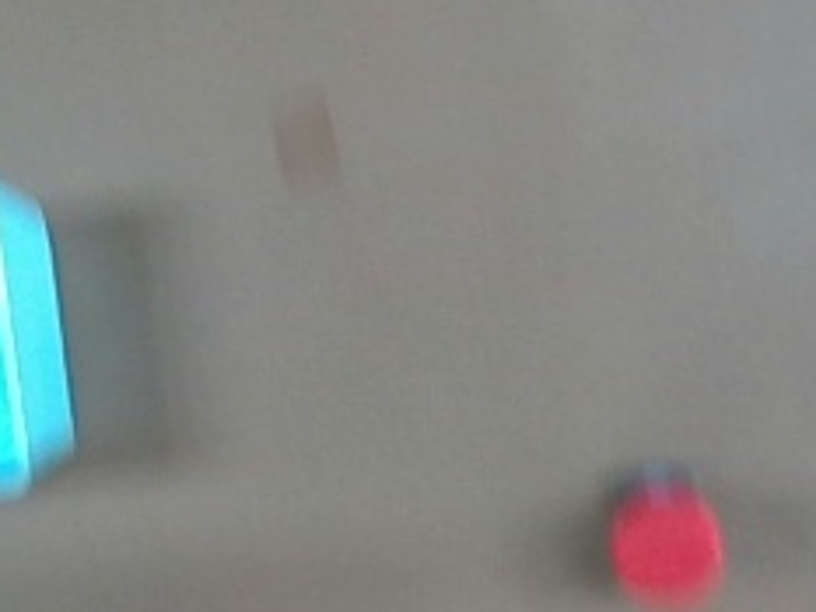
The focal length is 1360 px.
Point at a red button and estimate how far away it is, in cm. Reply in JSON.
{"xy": [663, 519], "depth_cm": 47.7}
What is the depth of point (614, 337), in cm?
53.7
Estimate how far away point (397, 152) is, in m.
0.53
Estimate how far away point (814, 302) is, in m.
0.53
